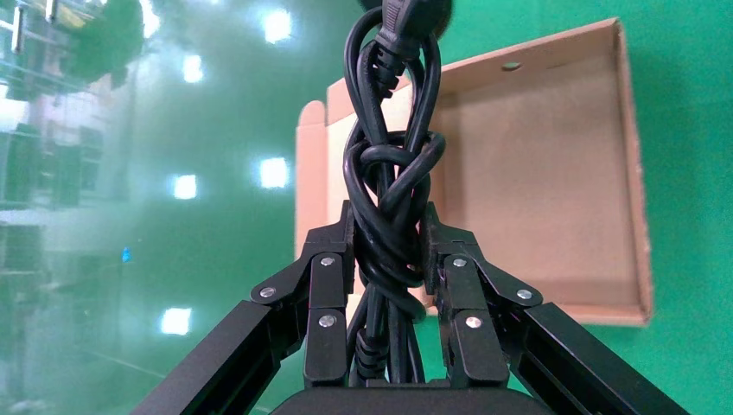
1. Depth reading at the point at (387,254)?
Roughly 14.0cm.
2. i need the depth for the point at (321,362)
Depth: 8.2cm.
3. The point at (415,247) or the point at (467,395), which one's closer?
The point at (467,395) is closer to the camera.
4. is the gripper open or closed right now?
it's closed around something.
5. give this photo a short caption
black cord and a cardboard box on green
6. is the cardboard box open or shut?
the box is open, and you can see inside it.
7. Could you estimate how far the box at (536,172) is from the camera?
It's 32.7cm away.
